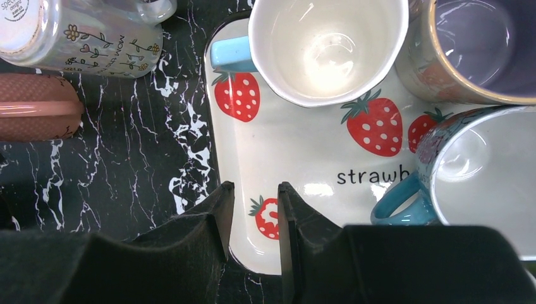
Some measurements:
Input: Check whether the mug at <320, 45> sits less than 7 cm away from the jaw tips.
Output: no
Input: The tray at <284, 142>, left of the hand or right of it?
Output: Easy: right.
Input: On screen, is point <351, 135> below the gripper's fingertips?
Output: No.
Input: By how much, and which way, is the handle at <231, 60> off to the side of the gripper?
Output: It comes to 1.4 cm to the left.
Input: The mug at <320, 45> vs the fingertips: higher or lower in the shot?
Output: In the shot, the mug at <320, 45> appears higher than the fingertips.
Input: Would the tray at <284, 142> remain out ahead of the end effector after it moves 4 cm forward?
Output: yes
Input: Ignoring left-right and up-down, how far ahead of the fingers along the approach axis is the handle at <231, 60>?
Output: Approximately 7.1 cm.
